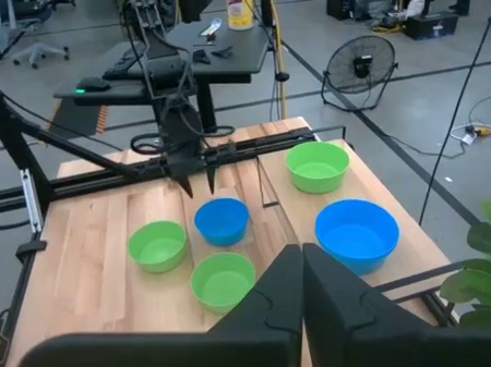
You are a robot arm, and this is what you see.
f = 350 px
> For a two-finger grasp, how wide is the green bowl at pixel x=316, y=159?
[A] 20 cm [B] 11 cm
B
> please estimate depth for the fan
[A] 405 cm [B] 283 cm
B
